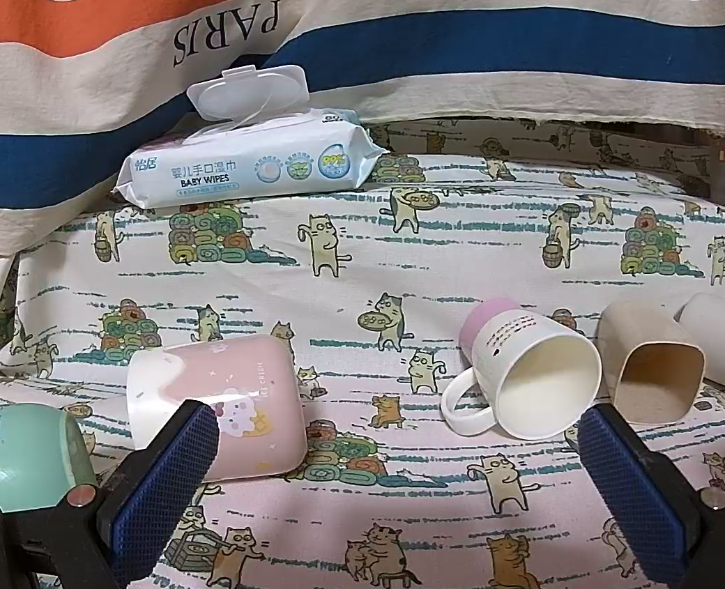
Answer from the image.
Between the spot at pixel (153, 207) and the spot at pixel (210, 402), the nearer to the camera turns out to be the spot at pixel (210, 402).
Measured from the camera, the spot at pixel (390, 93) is 381 mm away.
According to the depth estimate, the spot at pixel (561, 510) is 199 mm from the camera.
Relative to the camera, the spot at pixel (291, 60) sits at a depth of 343 mm.
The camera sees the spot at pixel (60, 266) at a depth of 344 mm.
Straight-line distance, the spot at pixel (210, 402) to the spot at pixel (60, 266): 275 mm.
